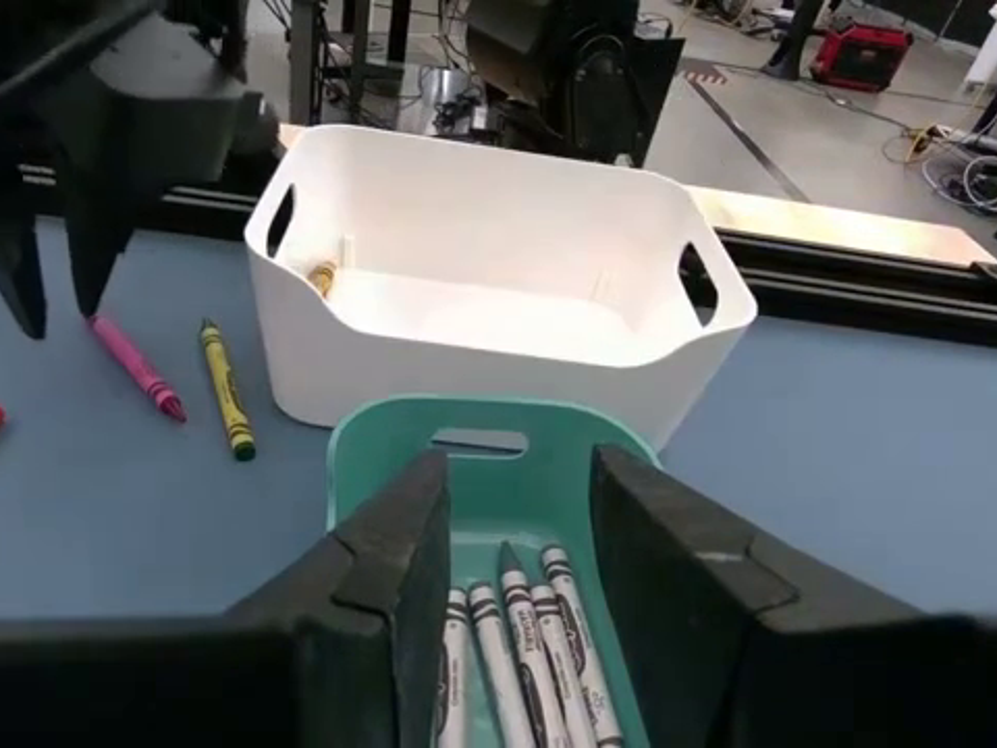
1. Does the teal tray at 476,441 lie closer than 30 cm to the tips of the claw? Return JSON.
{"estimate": true}
